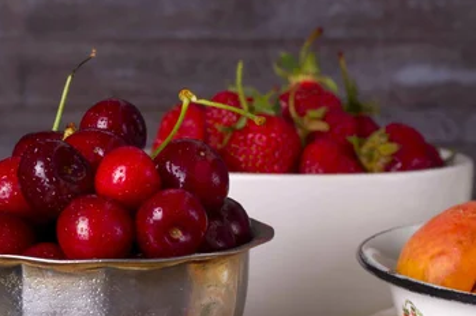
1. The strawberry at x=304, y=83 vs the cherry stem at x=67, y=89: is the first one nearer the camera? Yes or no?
no
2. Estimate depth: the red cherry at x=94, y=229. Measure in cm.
59.2 centimetres
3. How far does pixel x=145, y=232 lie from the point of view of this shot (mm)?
598 millimetres
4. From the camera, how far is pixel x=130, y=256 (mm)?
607 millimetres
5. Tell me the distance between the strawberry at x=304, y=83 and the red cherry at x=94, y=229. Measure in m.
0.234 metres
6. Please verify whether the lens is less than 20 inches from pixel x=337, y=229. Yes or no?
no
